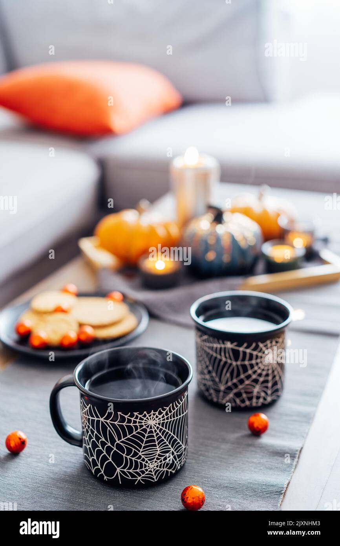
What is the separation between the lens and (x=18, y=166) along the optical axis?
1649 mm

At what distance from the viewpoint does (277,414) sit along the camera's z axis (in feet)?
2.20

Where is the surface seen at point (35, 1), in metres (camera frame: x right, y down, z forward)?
(-0.59, -1.19, 2.42)

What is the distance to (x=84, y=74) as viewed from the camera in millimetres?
2055

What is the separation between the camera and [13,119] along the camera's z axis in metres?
2.23

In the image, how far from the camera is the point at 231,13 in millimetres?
2219

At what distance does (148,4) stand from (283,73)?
2.10 ft

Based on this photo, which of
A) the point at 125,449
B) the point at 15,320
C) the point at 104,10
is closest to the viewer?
the point at 125,449

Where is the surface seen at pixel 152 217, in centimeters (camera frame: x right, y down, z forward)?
(-4, -12, 115)

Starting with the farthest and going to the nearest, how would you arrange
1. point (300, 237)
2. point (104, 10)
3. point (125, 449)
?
point (104, 10) → point (300, 237) → point (125, 449)

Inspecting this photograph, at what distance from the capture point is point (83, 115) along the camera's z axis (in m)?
1.96

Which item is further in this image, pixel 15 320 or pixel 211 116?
pixel 211 116

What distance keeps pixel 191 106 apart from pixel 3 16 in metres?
0.95

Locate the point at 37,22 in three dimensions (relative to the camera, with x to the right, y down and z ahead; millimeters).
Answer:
(-586, -1105, 2439)

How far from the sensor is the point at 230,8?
221 cm

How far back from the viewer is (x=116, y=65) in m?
2.23

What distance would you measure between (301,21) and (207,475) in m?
2.73

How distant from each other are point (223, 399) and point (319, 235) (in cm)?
58

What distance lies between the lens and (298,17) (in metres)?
2.71

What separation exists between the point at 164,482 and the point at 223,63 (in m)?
2.06

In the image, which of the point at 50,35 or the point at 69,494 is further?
the point at 50,35

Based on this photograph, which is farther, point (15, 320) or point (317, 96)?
point (317, 96)

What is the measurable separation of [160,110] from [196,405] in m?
1.78
